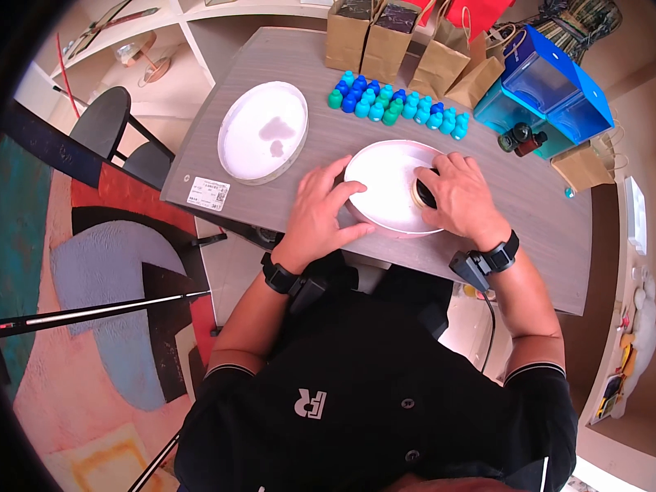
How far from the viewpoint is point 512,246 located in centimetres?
26.9

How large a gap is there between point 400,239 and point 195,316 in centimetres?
82.7

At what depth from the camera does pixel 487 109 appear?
0.402 meters

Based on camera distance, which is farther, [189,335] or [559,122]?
[189,335]

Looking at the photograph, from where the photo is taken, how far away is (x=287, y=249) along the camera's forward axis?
35.5cm

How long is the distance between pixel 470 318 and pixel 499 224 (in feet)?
3.035

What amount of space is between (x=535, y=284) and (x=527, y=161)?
1.154 feet

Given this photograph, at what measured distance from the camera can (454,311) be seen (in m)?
1.034

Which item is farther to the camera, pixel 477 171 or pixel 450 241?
pixel 450 241

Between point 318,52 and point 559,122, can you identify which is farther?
point 318,52

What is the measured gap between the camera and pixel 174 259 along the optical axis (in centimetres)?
78.3

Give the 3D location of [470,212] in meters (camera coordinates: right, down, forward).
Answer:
(0.185, -0.046, 0.292)

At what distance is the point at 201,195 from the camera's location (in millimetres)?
407

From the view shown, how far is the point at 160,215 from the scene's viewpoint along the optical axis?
0.753 metres

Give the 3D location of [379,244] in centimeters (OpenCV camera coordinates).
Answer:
(8.3, -0.3, 40.4)

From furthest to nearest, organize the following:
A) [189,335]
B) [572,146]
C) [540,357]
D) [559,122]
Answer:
[189,335] → [572,146] → [559,122] → [540,357]

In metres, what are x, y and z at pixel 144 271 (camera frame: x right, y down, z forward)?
(-0.547, 0.068, 0.598)

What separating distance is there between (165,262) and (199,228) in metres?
0.349

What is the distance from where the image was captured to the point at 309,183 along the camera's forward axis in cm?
37.0

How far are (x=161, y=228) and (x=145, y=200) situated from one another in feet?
0.398

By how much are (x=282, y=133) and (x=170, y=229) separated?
0.658 meters

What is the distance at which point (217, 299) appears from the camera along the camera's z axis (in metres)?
1.057

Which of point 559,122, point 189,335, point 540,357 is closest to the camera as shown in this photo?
point 540,357
